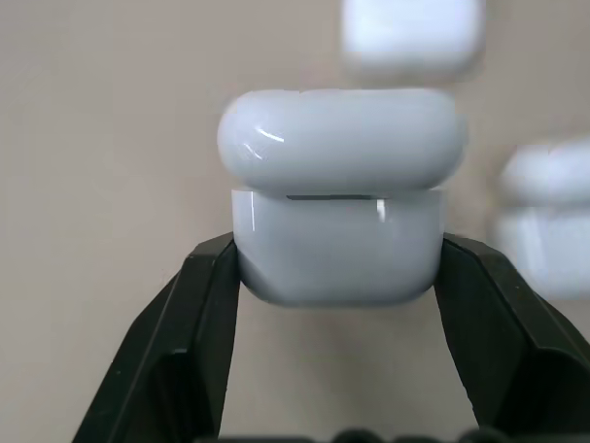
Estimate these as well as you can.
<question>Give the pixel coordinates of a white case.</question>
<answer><340, 207></answer>
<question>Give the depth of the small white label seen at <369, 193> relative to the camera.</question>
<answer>No small white label in view, so I can't say.</answer>
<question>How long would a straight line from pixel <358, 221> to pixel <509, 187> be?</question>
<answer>55 millimetres</answer>
